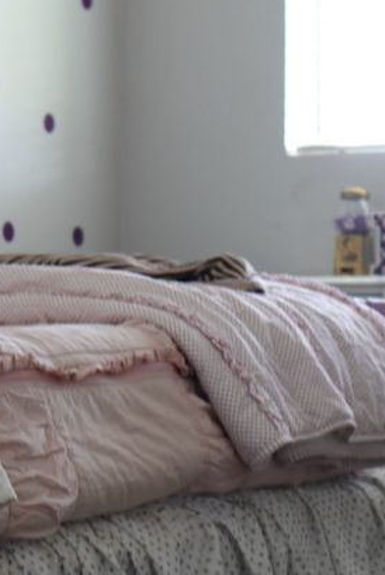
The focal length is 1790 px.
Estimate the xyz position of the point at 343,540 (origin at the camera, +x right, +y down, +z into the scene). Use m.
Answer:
(0.23, 0.39, 2.76)

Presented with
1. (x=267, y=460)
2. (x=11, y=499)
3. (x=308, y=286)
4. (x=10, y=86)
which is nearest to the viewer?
(x=11, y=499)

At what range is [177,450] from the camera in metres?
2.36

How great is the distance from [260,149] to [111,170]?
17.9 inches

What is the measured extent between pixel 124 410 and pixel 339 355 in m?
0.57

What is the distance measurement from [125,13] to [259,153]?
0.59 metres

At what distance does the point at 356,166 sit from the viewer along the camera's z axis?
472 centimetres

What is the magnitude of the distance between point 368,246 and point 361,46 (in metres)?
0.58

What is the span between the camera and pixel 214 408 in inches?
97.4

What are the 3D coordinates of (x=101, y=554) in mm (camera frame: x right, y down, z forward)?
(-112, 330, 2202)

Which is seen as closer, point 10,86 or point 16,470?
point 16,470

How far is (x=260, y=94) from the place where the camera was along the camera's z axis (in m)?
4.87

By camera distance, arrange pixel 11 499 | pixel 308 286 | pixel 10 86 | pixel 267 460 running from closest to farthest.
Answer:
1. pixel 11 499
2. pixel 267 460
3. pixel 308 286
4. pixel 10 86

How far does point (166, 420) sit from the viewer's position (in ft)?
7.83

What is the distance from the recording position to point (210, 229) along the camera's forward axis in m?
4.93

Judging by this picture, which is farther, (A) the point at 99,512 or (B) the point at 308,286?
(B) the point at 308,286

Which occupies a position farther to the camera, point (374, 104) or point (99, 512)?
point (374, 104)

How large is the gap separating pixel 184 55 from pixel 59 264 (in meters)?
2.05

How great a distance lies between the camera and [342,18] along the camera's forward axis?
4.82 m

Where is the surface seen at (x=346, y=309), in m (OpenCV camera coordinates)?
(0.26, 0.04, 2.99)

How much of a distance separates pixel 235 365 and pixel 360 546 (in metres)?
0.48

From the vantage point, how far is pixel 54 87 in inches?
188

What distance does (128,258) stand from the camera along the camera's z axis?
9.84ft
